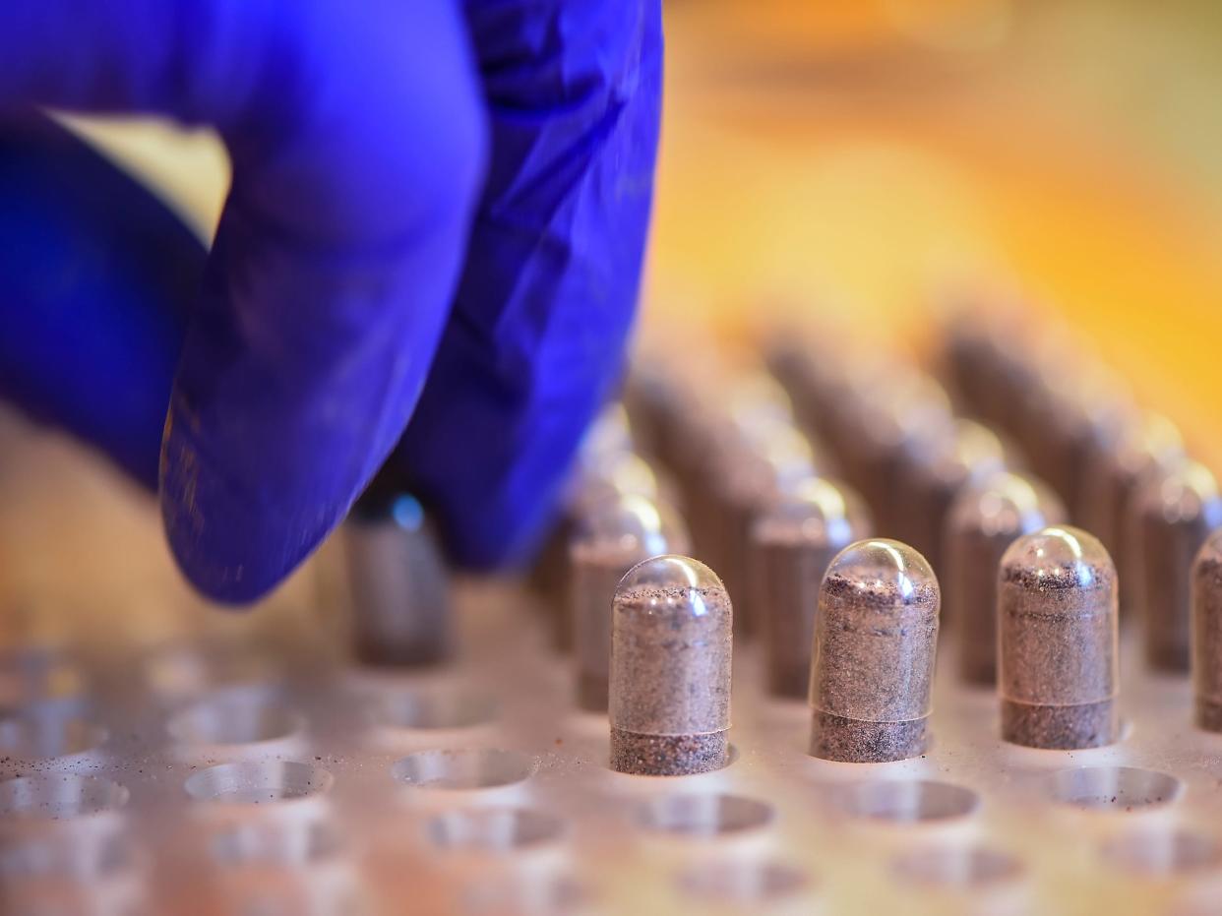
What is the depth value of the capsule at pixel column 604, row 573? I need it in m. 0.164 m
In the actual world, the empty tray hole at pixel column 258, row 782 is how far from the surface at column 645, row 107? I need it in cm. 5.2 cm
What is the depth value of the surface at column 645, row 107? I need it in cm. 15.8 cm
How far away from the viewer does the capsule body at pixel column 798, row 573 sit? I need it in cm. 16.6 cm
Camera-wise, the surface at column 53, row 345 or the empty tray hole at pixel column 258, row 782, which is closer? the empty tray hole at pixel column 258, row 782
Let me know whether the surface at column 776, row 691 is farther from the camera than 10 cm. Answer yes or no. yes
